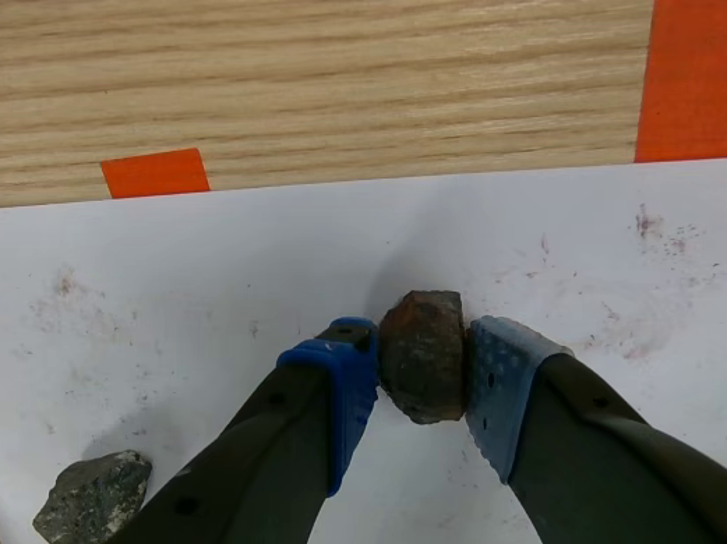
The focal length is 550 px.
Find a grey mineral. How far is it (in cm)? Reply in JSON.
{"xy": [98, 494], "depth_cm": 12.2}
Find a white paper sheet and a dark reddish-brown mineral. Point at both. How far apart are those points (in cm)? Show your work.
White paper sheet: pixel (92, 328), depth ≈ 12.2 cm
Dark reddish-brown mineral: pixel (420, 331), depth ≈ 12.5 cm
Offset in the image plane ≈ 7.3 cm
Depth offset = 12.5 - 12.2 = 0.3 cm
Distance = √(offset in the image plane² + depth offset²) = √(7.3² + 0.3²) = 7.3 cm
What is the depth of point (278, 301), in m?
0.118
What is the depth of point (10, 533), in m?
0.149
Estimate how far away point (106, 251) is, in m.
0.114
